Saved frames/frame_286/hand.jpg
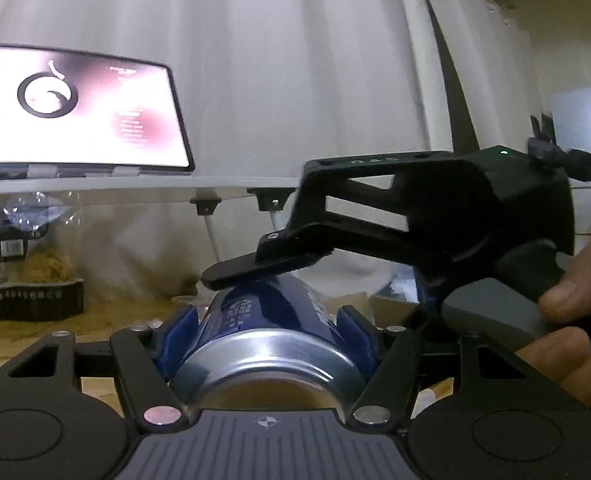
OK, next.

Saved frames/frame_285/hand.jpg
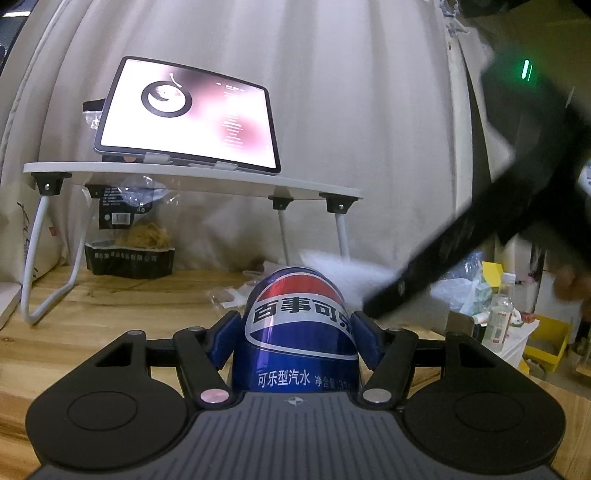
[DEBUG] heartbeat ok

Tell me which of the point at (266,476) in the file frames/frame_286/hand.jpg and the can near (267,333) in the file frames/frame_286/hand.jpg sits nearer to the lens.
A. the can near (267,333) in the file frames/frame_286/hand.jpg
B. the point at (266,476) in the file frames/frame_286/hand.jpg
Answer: B
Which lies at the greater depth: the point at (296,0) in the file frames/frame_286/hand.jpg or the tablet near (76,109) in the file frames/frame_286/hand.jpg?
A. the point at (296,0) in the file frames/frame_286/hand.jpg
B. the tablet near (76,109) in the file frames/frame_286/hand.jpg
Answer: A
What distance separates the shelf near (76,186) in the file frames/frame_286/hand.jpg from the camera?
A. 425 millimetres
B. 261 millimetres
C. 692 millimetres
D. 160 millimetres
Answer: B
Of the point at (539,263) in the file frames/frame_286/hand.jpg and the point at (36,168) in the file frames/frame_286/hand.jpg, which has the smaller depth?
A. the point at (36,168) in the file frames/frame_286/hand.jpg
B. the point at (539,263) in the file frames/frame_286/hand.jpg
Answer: B
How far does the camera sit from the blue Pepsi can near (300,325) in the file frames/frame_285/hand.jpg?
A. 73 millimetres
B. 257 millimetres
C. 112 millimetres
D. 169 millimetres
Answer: C
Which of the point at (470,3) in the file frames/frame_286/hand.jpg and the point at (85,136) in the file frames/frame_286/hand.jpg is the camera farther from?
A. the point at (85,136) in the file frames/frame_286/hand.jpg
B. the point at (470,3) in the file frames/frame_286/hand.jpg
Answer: B
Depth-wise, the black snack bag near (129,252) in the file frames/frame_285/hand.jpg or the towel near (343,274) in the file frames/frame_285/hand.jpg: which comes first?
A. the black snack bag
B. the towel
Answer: B
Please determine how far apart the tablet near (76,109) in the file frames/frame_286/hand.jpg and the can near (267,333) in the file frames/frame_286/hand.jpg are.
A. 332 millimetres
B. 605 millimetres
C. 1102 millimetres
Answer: A
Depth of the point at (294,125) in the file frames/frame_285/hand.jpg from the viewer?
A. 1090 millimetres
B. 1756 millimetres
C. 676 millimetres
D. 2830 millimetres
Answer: C
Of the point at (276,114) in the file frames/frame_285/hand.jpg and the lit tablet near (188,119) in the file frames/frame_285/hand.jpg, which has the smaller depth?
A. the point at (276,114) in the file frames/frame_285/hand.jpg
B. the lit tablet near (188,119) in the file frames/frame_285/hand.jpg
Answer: B
